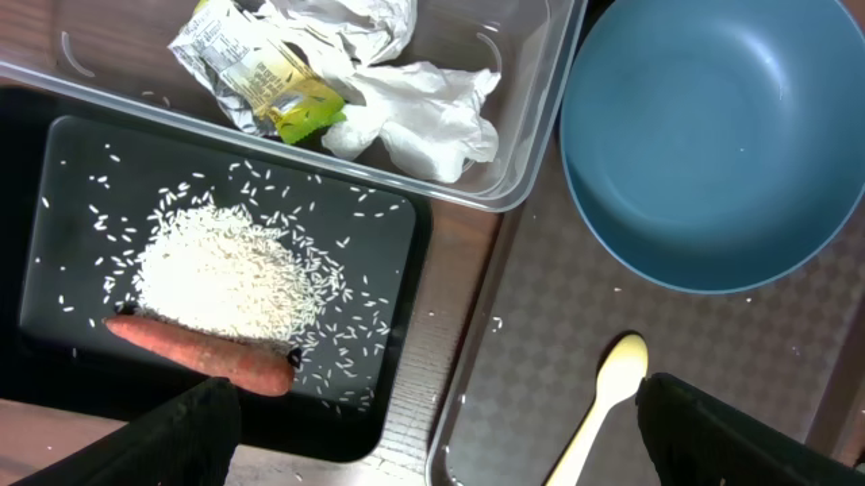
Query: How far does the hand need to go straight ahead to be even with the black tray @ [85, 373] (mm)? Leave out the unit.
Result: 162
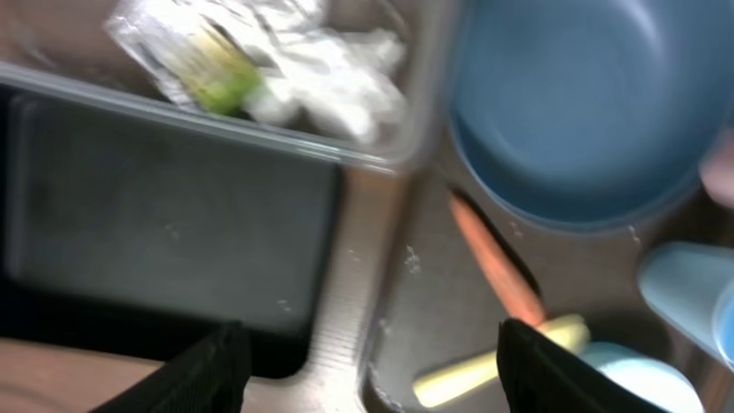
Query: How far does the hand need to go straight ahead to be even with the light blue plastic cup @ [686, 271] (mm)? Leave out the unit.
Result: 155
